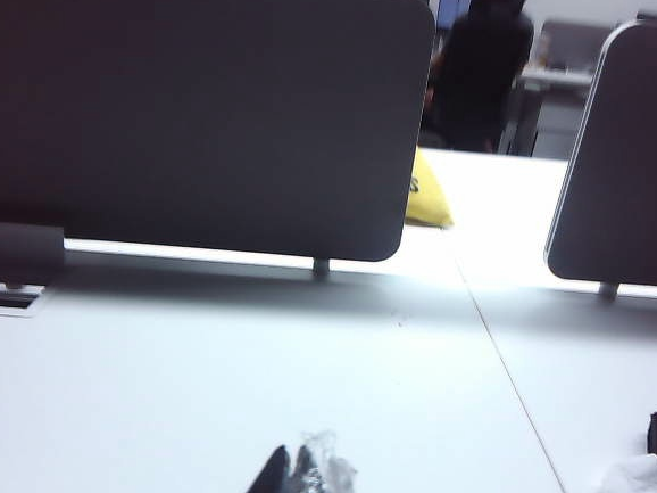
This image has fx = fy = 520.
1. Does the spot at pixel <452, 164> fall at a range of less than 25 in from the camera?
No
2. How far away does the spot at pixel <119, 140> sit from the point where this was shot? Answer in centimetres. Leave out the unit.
60.4
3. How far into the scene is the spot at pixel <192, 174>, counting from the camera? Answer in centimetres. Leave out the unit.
62.2
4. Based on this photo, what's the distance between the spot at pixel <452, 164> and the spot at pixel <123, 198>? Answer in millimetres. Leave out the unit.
853
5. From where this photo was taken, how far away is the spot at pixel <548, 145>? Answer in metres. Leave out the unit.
3.767
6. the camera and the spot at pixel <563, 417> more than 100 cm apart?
No
